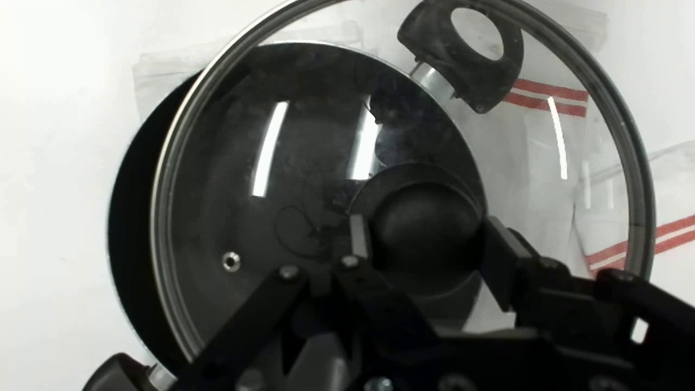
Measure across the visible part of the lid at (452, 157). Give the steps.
Actual size ≈ 24.5 cm
Opposite edges: (154, 188), (639, 138)
Size in the image = √((639 - 154)² + (188 - 138)²) = 488 px
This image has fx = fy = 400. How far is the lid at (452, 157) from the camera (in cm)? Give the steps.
Distance = focal length · actual size / size in the image = 400 · 24.5 / 488 = 20.1 cm
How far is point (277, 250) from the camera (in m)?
0.21
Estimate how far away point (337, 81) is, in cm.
20.7
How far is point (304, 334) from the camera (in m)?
0.12
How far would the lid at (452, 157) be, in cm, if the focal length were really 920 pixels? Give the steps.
Distance = focal length · actual size / size in the image = 920 · 24.5 / 488 = 46.2 cm
